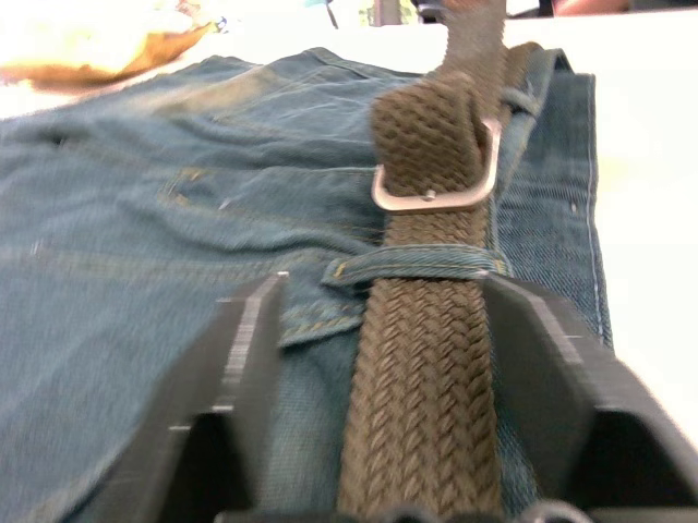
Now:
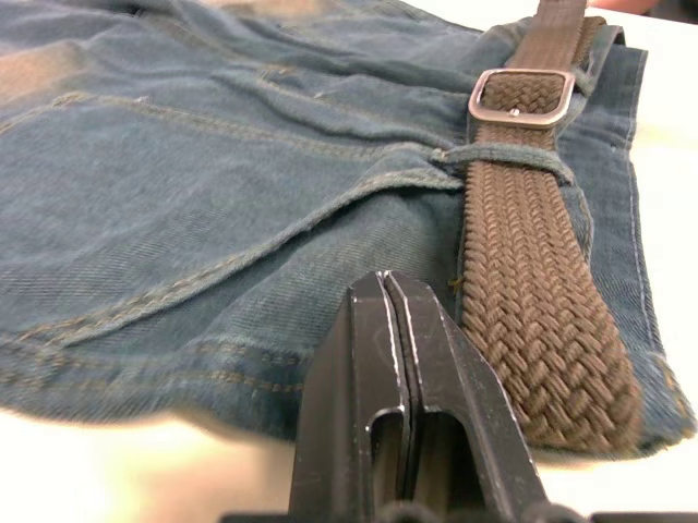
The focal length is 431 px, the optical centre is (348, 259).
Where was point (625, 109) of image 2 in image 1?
[582, 149]
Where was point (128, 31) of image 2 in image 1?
[44, 164]
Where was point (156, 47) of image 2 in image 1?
[72, 175]
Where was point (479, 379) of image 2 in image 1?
on the gripper
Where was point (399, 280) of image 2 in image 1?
moved
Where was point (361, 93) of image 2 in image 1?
[272, 191]
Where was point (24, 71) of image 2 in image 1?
out of view
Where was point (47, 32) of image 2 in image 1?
out of view
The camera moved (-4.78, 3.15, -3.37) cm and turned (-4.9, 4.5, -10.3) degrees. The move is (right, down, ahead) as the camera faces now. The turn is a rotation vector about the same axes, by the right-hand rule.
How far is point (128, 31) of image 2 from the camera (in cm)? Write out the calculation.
Match in image 1: (44, 164)
Lens distortion: small
Corrected for the turn = (44, 164) rotated by (4.9, -4.5, 10.3) degrees = (8, 56)
Shift in x = 8 - 128 = -120 px
Pixels from centre = 8 - 348 = -340 px
Depth = (focal length * move right - pixels from centre * move ahead) / shift = (431 * (-4.78) - (-340) * (-3.37)) / (-120) = (-2060.18 - 1145.8) / (-120) = -3205.98 / (-120) = 26.7 cm
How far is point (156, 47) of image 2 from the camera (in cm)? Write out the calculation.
Match in image 1: (72, 175)
Lens distortion: small
Corrected for the turn = (72, 175) rotated by (4.9, -4.5, 10.3) degrees = (39, 75)
Shift in x = 39 - 156 = -117 px
Pixels from centre = 39 - 348 = -309 px
Depth = (focal length * move right - pixels from centre * move ahead) / shift = (431 * (-4.78) - (-309) * (-3.37)) / (-117) = (-2060.18 - 1041.33) / (-117) = -3101.51 / (-117) = 26.5 cm
